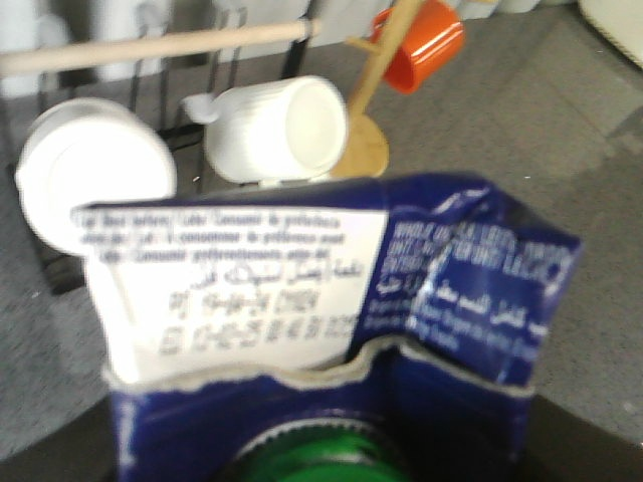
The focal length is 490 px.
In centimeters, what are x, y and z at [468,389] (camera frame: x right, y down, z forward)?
(2.1, 2.4, 7.0)

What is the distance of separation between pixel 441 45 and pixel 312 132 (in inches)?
7.65

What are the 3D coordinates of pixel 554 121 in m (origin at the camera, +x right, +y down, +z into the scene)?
(0.347, -0.146, 0.742)

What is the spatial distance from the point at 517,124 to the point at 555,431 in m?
0.709

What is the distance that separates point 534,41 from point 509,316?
3.006ft

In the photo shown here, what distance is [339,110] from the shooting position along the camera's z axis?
38.8cm

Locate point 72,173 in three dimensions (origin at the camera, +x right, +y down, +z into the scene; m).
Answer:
(-0.149, -0.027, 0.297)

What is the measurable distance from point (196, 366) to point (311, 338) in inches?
0.62

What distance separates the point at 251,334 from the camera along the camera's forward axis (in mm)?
64

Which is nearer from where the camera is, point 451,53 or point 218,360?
point 218,360

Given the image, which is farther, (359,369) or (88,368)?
(88,368)

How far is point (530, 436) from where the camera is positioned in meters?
0.070

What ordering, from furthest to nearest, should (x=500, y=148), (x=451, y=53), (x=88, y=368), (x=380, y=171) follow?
(x=500, y=148) > (x=380, y=171) > (x=451, y=53) > (x=88, y=368)

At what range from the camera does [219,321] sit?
0.062 m

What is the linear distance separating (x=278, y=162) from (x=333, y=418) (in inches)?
12.10

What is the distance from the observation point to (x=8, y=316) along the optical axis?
0.388 m

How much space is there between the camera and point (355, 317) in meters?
0.071

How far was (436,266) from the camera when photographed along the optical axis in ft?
0.238

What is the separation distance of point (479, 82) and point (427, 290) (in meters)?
0.739

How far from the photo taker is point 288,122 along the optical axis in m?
0.366

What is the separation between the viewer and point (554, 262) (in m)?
0.063

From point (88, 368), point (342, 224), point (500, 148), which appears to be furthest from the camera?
point (500, 148)
